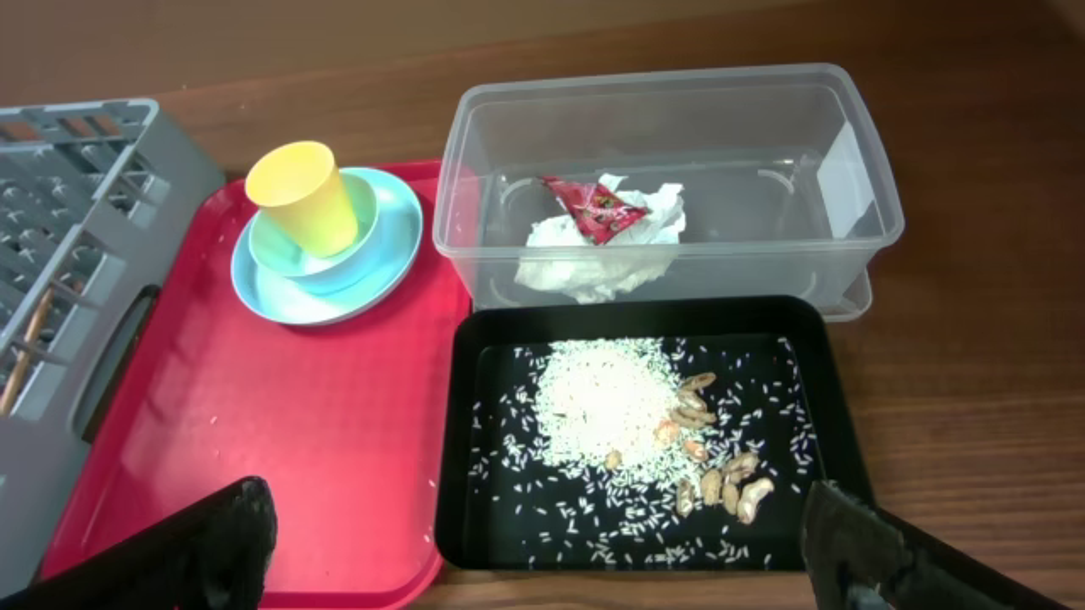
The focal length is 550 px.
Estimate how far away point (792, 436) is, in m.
0.386
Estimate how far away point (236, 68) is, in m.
0.710
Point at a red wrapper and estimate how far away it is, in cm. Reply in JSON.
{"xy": [604, 214], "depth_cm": 44.9}
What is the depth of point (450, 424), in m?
0.395
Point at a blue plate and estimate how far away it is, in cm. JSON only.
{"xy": [277, 299], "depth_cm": 49.9}
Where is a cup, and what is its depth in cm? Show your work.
Location: (295, 188)
Endpoints: (280, 227), (338, 169)
Size in pixels = √((338 − 280)² + (227 − 169)²) = 82 px
True size ≈ 7.2 cm
Depth = focal length × true size ÷ size in pixels = 550 × 7.2 ÷ 82 = 48.3 cm
